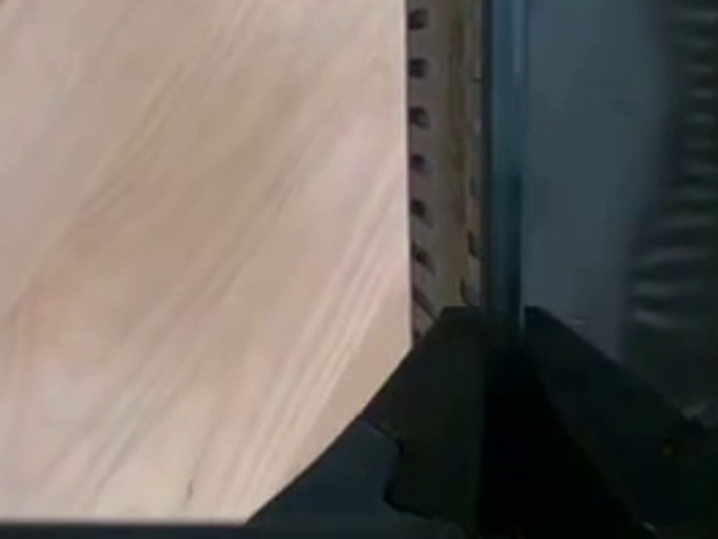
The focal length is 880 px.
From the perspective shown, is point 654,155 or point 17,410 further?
point 17,410

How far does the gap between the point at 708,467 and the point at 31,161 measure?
0.20 metres

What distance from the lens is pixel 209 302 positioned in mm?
253

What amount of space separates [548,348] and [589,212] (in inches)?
2.93

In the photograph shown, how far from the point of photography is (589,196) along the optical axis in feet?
0.52

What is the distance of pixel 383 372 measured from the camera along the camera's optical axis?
27.9 cm

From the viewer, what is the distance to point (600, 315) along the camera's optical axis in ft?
0.53

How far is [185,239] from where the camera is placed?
0.25 metres

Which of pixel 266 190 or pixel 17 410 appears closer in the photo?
pixel 17 410

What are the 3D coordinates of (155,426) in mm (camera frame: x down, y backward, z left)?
(43, -249, 56)

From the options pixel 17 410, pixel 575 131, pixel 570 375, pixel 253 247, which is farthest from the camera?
pixel 253 247

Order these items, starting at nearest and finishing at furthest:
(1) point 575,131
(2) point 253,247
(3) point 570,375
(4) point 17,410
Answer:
(3) point 570,375
(1) point 575,131
(4) point 17,410
(2) point 253,247

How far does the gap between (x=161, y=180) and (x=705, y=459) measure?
199 millimetres

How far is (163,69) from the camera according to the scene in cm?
24.3

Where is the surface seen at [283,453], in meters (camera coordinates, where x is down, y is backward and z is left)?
(0.054, -0.266, 0.022)

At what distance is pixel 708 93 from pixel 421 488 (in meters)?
0.13

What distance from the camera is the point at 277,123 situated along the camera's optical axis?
0.847ft

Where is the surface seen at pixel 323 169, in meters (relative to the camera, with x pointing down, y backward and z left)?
(-0.031, -0.265, 0.010)

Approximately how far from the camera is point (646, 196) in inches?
6.42

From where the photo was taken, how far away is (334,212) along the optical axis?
0.27m

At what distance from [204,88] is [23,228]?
6.2 cm

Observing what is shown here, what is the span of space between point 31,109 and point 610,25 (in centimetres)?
15.0

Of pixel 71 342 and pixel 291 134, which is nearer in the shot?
pixel 71 342
